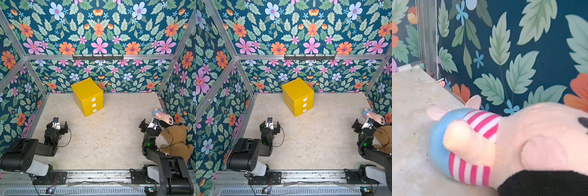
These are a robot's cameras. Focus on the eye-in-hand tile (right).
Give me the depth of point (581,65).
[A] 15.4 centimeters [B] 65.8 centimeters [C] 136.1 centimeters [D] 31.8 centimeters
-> D
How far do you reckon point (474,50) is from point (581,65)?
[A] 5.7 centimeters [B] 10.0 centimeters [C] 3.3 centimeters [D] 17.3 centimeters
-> D
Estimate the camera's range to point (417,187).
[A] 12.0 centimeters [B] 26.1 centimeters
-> B
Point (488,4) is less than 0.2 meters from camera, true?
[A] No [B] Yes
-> A
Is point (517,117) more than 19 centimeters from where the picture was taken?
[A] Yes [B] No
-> A
